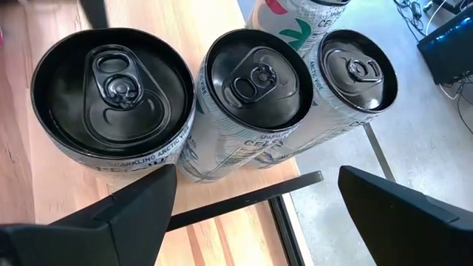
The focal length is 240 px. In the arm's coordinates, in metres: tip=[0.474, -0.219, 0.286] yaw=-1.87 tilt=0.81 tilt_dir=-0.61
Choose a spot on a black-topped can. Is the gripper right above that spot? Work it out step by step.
Black-topped can: pixel (114, 93)
Spot straight below the gripper: (214, 201)
Offset right in the image ≈ -0.064 m
Offset up in the image ≈ 0.020 m
Image right, in the arm's axes = (cos(yaw), sin(yaw)) = (cos(-1.87), sin(-1.87)) = (-0.295, -0.956)
Image up, in the arm's axes = (-sin(yaw), cos(yaw)) = (0.956, -0.295)
Move = offset right * image right + offset up * image up = -0.064 * (-0.295, -0.956) + 0.020 * (0.956, -0.295) = (0.038, 0.055) m
Target = tip + move = (0.474, -0.219) + (0.038, 0.055) = (0.512, -0.164) m
Length of the move = sqrt(0.038^2 + 0.055^2) = 0.067 m
Lined up (within 0.02 m)? 0.067 >= 0.02, so no
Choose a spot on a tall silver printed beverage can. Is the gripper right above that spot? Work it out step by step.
Tall silver printed beverage can: pixel (255, 91)
Spot straight below the gripper: (214, 201)
Offset right in the image ≈ -0.009 m, ignoring height (the point only appears right of the landing spot because of the viewpoint)
Offset up in the image ≈ 0.033 m
Image right, in the arm's axes = (cos(yaw), sin(yaw)) = (cos(-1.87), sin(-1.87)) = (-0.295, -0.956)
Image up, in the arm's axes = (-sin(yaw), cos(yaw)) = (0.956, -0.295)
Move = offset right * image right + offset up * image up = -0.009 * (-0.295, -0.956) + 0.033 * (0.956, -0.295) = (0.034, -0.001) m
Target = tip + move = (0.474, -0.219) + (0.034, -0.001) = (0.508, -0.220) m
Length of the move = sqrt(0.034^2 + (-0.001)^2) = 0.034 m
Lined up (within 0.02 m)? 0.034 >= 0.02, so no
